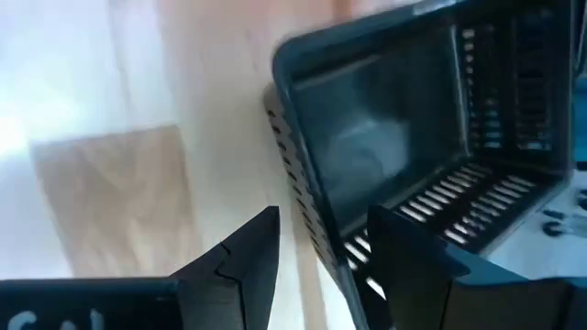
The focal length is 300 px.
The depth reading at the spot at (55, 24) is 9.6 cm.
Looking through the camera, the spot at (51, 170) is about 10.1 cm away.
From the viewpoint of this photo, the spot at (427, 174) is 18.9 cm away.
